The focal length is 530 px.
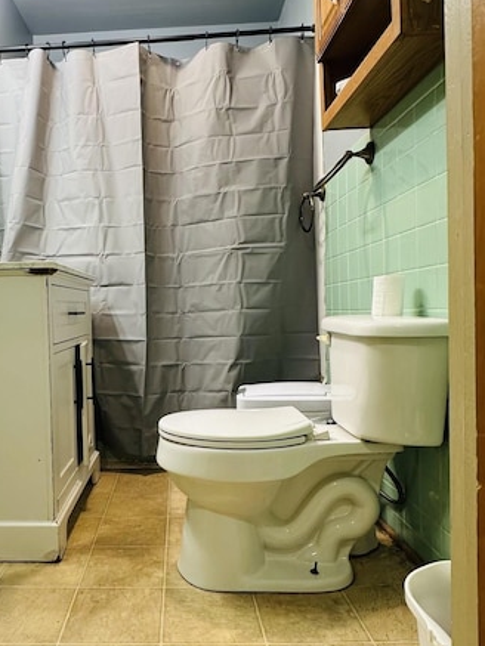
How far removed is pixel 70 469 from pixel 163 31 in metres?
2.48

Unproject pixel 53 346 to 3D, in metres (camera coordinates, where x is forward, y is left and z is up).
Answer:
(1.54, 0.58, -0.07)

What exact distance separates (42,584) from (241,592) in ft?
1.73

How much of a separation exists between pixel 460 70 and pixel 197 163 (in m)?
1.93

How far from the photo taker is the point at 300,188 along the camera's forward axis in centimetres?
239

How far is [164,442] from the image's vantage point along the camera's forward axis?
1.33 meters

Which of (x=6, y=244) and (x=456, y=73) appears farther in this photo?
(x=6, y=244)

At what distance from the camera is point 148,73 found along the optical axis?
228cm

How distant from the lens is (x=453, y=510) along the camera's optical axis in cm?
51

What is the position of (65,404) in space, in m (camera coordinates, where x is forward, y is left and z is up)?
(1.68, 0.59, -0.27)

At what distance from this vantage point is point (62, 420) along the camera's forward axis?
1.64 meters

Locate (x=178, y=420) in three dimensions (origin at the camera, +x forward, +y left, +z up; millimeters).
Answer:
(1403, 182, -261)

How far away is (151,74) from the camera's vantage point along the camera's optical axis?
228 centimetres

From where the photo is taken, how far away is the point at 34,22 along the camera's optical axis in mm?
2796

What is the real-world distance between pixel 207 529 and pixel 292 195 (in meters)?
1.50

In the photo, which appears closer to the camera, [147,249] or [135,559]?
[135,559]

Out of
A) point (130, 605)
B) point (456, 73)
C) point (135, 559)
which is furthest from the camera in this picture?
point (135, 559)

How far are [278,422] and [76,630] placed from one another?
2.27ft

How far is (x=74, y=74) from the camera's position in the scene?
2.21m

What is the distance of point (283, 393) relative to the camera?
186 cm

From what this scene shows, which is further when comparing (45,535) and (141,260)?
(141,260)

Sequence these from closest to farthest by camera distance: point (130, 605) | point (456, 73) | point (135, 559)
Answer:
1. point (456, 73)
2. point (130, 605)
3. point (135, 559)

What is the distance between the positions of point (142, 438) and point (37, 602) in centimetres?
107
